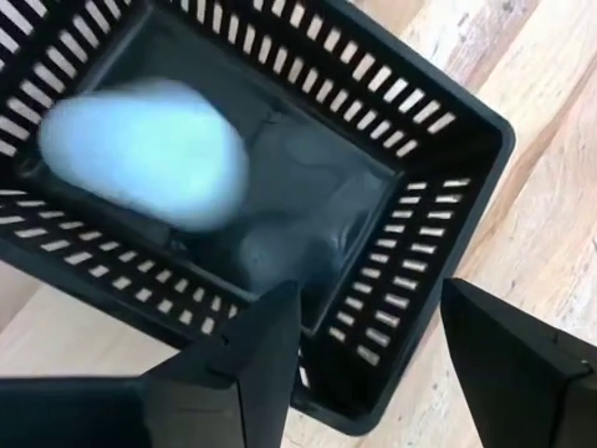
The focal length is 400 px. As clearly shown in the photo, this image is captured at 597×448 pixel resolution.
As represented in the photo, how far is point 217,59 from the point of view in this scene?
0.160 metres

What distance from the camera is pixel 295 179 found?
0.164 m

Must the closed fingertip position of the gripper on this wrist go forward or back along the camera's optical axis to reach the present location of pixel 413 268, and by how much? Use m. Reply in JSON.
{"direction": "forward", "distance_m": 0.026}

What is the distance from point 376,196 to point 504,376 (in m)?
0.107

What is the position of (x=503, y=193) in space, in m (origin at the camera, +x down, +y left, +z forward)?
(-0.015, -0.098, 0.185)

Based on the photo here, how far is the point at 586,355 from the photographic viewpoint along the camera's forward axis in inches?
2.37

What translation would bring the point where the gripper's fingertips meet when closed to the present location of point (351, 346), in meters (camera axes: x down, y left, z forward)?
(0.023, 0.002, 0.028)

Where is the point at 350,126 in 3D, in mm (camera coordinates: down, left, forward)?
(-40, -21, 163)

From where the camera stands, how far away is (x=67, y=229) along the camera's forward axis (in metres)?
0.128

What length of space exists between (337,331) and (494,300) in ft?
0.238

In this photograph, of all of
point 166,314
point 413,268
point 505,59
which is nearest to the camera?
point 166,314

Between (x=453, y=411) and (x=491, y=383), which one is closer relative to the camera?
(x=491, y=383)

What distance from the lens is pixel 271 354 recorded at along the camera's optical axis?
0.244ft

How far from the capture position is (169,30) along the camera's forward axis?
0.514 feet

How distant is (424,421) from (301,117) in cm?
14.1

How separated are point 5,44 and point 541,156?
0.707 ft

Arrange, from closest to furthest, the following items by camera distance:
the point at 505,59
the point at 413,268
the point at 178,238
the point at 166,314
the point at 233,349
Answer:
the point at 233,349
the point at 166,314
the point at 413,268
the point at 178,238
the point at 505,59

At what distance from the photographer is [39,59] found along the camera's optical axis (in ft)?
0.425

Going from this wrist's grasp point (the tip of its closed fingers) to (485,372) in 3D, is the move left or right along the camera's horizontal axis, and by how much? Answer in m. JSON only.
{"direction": "right", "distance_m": 0.018}

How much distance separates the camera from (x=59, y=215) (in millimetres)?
137

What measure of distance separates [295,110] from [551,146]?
0.430 ft

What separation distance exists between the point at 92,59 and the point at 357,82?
0.308 ft

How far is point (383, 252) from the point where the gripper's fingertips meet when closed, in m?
0.048

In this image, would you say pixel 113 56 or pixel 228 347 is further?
pixel 113 56

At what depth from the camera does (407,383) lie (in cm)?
17.1

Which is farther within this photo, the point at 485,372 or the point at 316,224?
the point at 316,224

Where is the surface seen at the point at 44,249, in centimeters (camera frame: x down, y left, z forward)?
(0.6, 6.2, 10.3)
